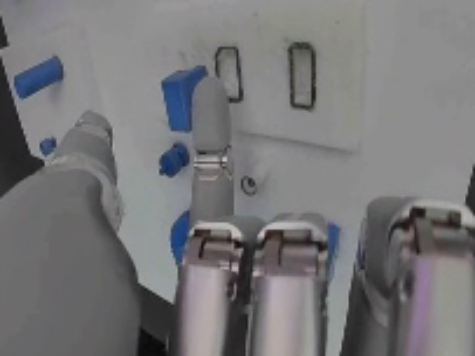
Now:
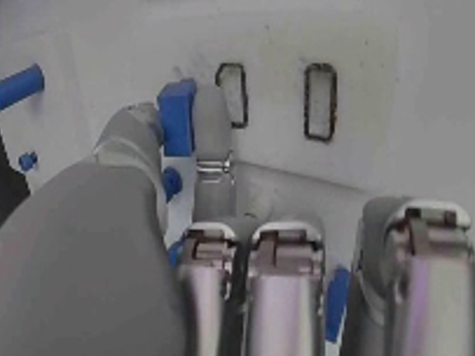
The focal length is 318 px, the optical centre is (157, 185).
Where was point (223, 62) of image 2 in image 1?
[220, 45]
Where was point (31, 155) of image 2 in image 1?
[51, 140]
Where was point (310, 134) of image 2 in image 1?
[295, 104]
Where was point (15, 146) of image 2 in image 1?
[36, 133]
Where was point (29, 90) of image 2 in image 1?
[49, 79]
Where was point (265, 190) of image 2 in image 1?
[261, 157]
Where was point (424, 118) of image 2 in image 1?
[394, 84]
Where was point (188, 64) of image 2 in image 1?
[191, 49]
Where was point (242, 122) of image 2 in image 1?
[238, 97]
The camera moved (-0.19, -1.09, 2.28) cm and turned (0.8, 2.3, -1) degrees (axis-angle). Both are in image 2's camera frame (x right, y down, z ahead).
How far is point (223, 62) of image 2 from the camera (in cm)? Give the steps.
Match in image 1: (220, 45)
Lens distortion: too large to triangulate
Depth by eye ≈ 12.7 cm
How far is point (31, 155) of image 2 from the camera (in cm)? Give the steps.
Match in image 1: (51, 140)
Lens distortion: too large to triangulate
Depth by eye ≈ 25.7 cm
